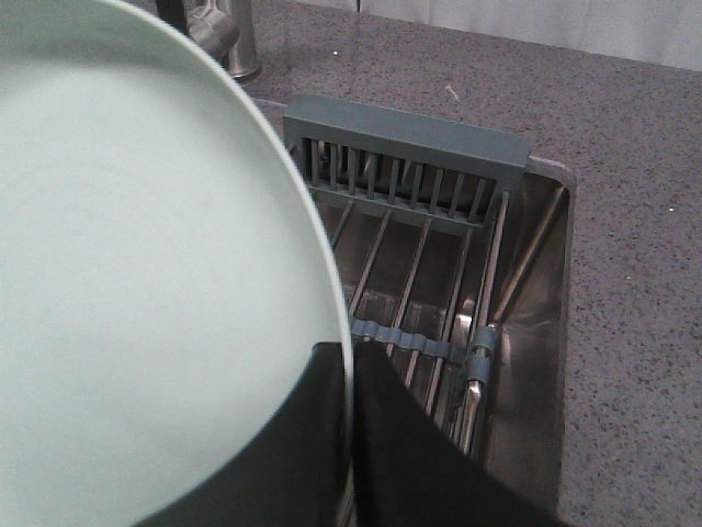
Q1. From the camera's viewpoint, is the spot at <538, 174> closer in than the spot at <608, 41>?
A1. yes

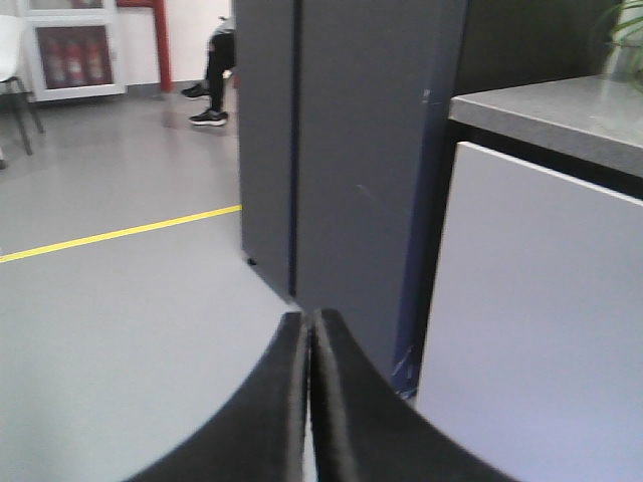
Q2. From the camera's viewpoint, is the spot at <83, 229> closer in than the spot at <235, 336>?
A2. no

